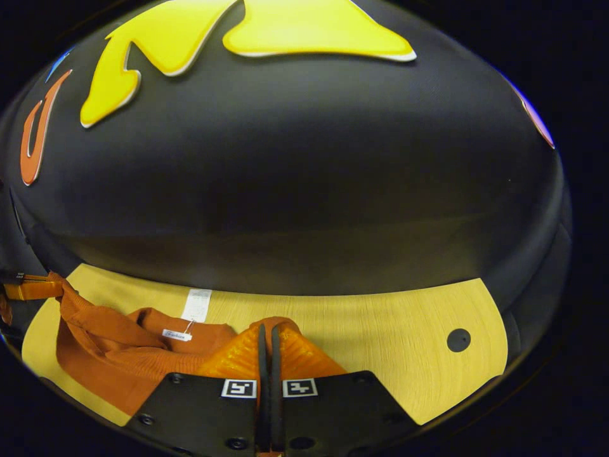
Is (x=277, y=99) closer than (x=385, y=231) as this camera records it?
Yes

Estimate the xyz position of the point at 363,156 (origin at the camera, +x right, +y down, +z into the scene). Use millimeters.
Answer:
(47, -61, 141)

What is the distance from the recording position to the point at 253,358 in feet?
0.27

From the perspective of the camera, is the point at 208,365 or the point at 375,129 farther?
the point at 375,129

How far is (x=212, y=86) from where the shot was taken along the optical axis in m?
0.10

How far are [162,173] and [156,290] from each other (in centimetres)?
32.5

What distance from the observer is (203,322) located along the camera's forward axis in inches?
10.42

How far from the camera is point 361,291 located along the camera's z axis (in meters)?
0.29

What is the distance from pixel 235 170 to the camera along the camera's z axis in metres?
0.15

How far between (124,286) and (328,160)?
1.667ft

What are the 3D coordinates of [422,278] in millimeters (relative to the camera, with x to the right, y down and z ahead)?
(184, 83, 265)

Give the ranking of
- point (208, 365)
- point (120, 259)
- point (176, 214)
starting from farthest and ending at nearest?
1. point (120, 259)
2. point (176, 214)
3. point (208, 365)

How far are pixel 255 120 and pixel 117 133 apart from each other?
0.15 m

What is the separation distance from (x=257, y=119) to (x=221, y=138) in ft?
0.10

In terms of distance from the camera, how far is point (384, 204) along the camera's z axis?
0.17 m

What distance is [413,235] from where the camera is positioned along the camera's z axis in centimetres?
19.8

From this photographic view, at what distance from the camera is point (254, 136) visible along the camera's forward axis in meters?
0.13
